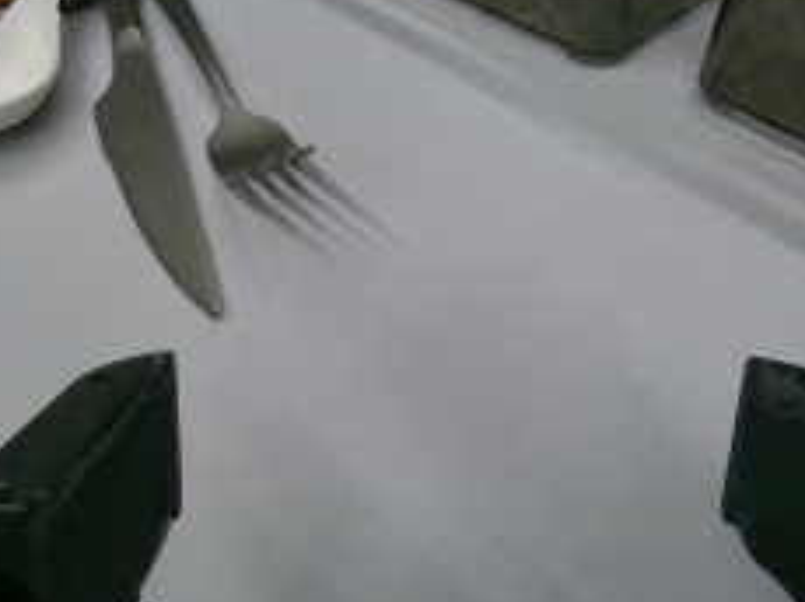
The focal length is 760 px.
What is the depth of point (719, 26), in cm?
19.5
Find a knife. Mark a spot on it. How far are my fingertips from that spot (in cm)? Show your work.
Where the fingertips would meet: pixel (437, 384), depth: about 11.2 cm
Knife: pixel (134, 117), depth: about 22.3 cm
Ahead = object depth - fingertip depth = 22.3 - 11.2 = 11.1 cm
Right of the fingertips: about -8.0 cm
Down from the fingertips: about -7.2 cm
Total distance = sqrt(ahead^2 + right^2 + down^2) = sqrt(11.1^2 + (-8.0)^2 + (-7.2)^2) = 15.5 cm
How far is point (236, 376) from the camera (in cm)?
16.5
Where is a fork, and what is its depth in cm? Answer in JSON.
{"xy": [250, 145], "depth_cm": 21.1}
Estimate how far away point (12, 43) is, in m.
0.24
